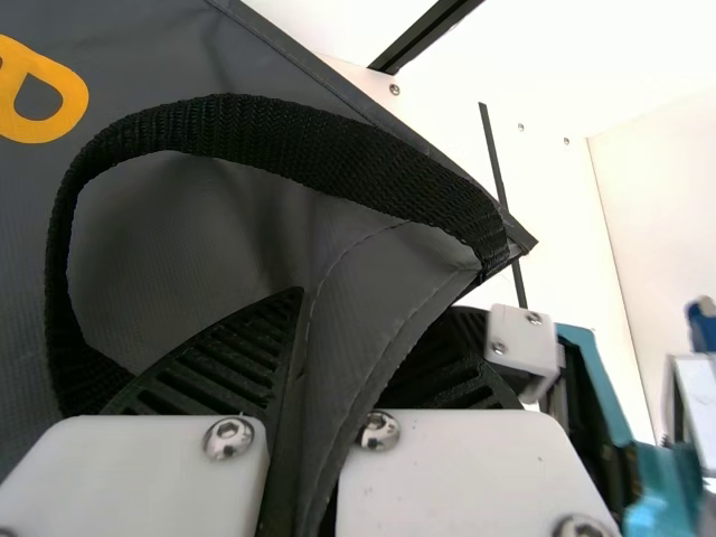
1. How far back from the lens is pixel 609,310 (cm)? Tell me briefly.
The camera sees pixel 609,310 at a depth of 70.4 cm.
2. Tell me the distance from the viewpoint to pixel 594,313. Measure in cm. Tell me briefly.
Looking through the camera, pixel 594,313 is about 67.2 cm away.
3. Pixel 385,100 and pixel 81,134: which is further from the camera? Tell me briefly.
Given pixel 385,100 and pixel 81,134, the farther one from the lens is pixel 385,100.
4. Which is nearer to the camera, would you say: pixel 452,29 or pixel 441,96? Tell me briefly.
Between pixel 441,96 and pixel 452,29, the nearer to the camera turns out to be pixel 452,29.
